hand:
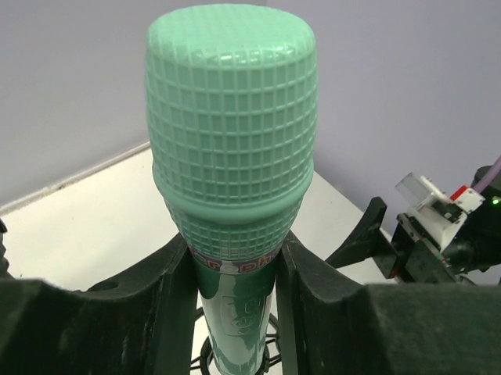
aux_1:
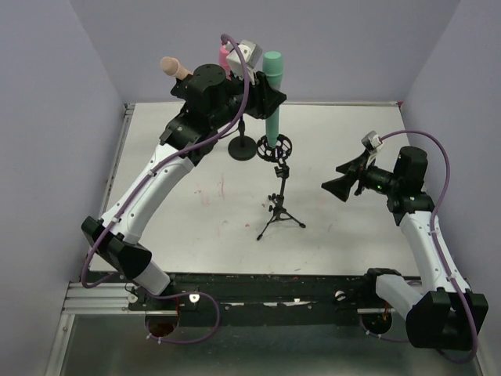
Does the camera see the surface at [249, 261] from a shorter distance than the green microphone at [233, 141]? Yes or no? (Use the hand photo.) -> no
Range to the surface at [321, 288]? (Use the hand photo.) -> 2.8 inches
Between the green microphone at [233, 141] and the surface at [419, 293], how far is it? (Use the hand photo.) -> 1.7 inches
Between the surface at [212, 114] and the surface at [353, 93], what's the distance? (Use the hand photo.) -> 27.7 inches
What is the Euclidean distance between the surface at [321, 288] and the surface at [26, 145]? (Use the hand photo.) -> 23.7 inches
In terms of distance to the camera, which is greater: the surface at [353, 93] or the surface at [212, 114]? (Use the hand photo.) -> the surface at [353, 93]
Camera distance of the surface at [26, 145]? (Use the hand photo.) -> 20.2 inches
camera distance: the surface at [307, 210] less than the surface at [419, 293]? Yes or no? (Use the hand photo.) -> no
